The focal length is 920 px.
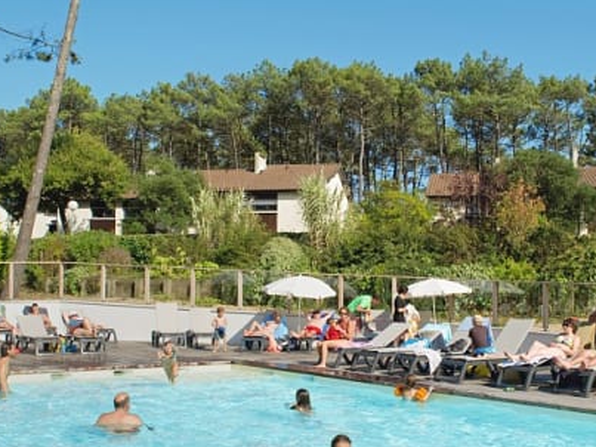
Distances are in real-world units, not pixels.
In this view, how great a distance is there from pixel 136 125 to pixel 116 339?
1728 inches

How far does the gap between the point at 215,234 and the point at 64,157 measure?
43.9 feet

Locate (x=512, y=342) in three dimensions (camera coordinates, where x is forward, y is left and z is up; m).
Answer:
(13.94, -3.28, -1.82)

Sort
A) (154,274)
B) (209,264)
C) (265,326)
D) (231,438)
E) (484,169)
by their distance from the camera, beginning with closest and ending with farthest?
(231,438)
(265,326)
(154,274)
(209,264)
(484,169)

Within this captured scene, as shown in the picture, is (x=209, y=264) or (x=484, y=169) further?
(x=484, y=169)

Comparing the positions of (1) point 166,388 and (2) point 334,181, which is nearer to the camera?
(1) point 166,388

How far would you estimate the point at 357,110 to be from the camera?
5656 centimetres

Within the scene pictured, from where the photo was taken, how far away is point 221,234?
32.1 m

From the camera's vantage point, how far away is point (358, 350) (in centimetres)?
1527

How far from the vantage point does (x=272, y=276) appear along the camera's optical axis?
21812 millimetres

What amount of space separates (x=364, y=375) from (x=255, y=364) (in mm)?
2707

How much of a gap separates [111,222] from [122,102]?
16.8 meters

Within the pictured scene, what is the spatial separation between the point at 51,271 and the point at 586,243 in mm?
16367

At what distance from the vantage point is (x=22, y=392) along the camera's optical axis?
13769 millimetres

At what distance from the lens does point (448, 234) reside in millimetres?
28026

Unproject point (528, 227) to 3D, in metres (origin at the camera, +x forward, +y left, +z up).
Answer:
(29.03, -7.33, -0.11)

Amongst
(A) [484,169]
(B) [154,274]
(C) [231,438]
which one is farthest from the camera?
(A) [484,169]

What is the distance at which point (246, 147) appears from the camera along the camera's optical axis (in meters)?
59.9

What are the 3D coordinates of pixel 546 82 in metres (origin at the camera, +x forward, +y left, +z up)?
(56.50, -15.31, 8.70)

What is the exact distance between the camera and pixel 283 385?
14449 mm

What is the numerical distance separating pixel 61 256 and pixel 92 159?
40.1 ft

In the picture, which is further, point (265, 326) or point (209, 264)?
point (209, 264)

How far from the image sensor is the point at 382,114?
185 ft
